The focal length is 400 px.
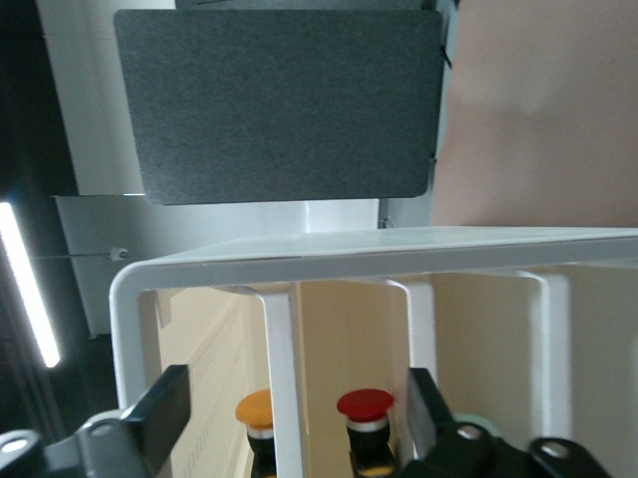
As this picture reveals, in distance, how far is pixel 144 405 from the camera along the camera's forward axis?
121 millimetres

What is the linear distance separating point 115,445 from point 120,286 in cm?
8.4

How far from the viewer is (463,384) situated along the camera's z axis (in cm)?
28.0

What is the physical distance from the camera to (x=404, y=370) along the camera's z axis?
22.7 centimetres

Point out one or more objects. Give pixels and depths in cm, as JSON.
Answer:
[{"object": "white divider", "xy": [281, 381], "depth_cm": 18.4}, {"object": "red-capped button", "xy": [365, 404], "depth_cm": 26.7}, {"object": "orange-capped button", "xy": [256, 412], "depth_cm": 24.8}]

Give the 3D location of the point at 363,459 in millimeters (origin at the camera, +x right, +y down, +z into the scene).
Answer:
(29, 144, 259)

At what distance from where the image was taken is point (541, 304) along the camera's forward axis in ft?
0.649

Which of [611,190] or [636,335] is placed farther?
[611,190]

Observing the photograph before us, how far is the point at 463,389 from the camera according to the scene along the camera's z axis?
0.281 m

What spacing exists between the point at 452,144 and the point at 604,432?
0.396 metres

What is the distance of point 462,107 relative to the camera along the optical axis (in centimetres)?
51.4

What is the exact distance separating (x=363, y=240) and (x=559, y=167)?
0.645ft

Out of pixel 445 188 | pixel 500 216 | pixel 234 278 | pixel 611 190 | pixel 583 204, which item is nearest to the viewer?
pixel 234 278

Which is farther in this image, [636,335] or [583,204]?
[583,204]

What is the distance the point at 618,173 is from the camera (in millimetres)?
265

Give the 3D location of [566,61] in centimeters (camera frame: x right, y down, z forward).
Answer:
(19.5, -14.0, 31.2)

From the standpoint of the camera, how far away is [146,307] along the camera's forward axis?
178 millimetres

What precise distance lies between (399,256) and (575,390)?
12.1cm
